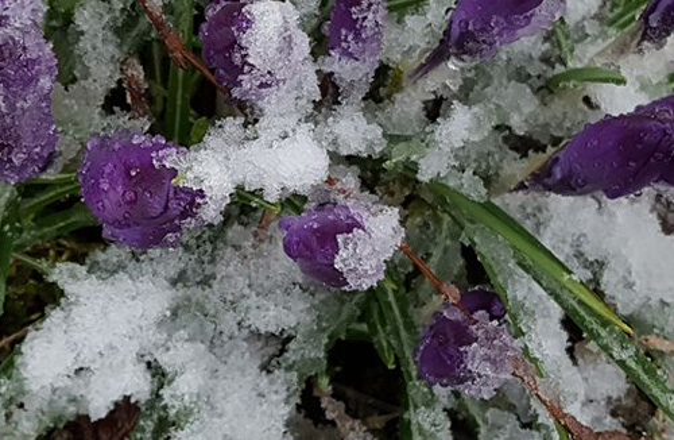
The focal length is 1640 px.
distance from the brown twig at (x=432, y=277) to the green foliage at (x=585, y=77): 9 cm
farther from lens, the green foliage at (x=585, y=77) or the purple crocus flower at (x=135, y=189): the green foliage
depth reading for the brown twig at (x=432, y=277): 39 cm
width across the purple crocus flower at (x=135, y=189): 2 cm
